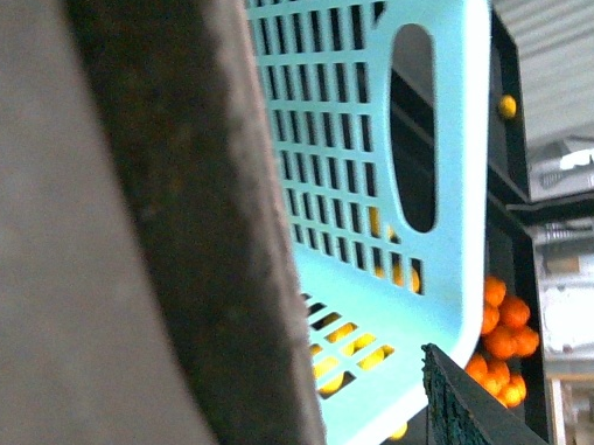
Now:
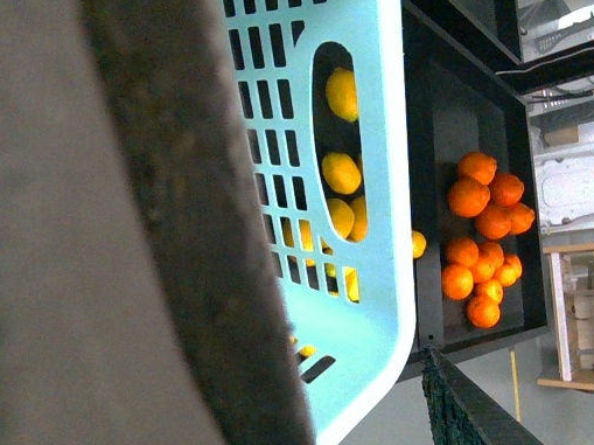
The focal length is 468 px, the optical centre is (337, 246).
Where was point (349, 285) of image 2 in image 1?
moved
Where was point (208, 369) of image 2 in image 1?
on the gripper
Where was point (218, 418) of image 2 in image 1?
on the gripper
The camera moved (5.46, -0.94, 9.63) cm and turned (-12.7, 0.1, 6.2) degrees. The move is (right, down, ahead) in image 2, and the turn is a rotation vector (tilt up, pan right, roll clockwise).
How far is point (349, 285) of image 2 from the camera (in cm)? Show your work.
Match in image 1: it moved, so can't triangulate
Depth by eye ≈ 27.3 cm
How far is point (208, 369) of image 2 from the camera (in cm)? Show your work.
Match in image 1: it moves with the camera, so can't triangulate
Depth by eye ≈ 8.0 cm
